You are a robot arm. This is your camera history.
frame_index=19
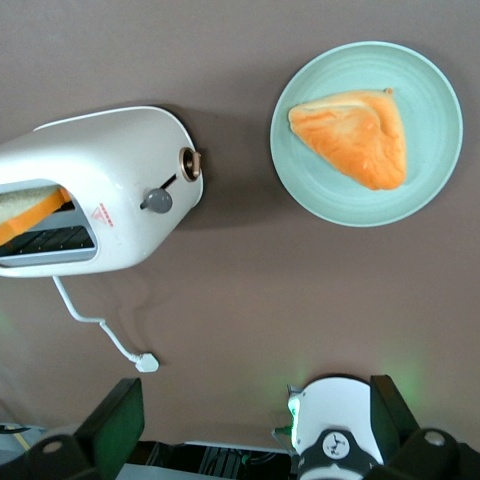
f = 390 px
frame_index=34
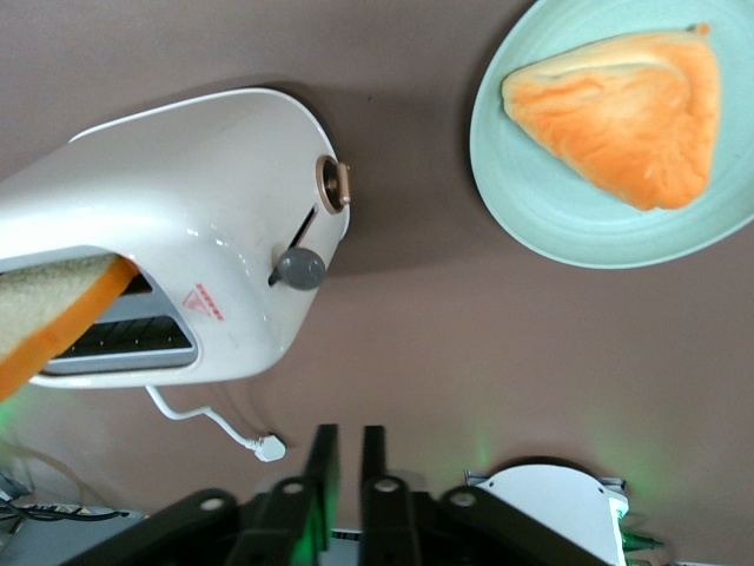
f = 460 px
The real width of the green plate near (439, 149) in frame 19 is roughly 20.0 cm.
